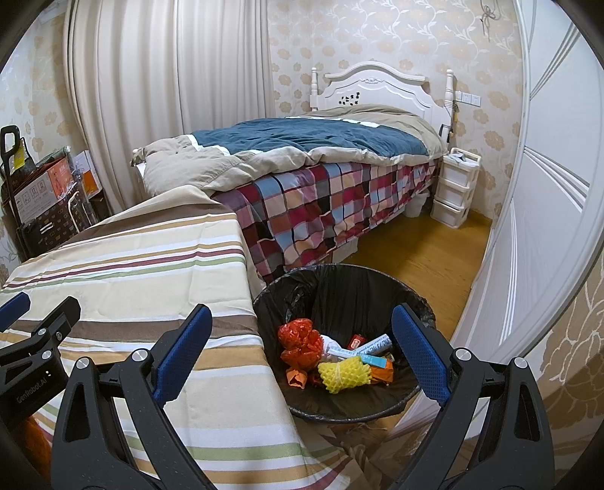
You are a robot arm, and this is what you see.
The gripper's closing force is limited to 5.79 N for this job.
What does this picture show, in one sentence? It shows a gripper's view of a bedroom, with a black-lined bin of colourful rubbish between a striped cloth and a white door, and a bed behind it.
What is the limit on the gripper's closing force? 5.79 N
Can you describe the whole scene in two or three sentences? A bedroom with floral wallpaper and pale curtains has a bed with a white headboard, a blue and beige cover and plaid fabric along its side. In front, a black-lined bin holding colourful rubbish stands beside a surface draped in striped cloth. Black gripper fingers with blue pads reach in from the bottom of the view.
Quick one: the crumpled red wrapper at pixel (299, 341) nearer the lens than the bed at pixel (324, 210)? yes
Compare the depth of the small orange scrap at pixel (296, 377) and the point at (266, 55). Which is farther? the point at (266, 55)
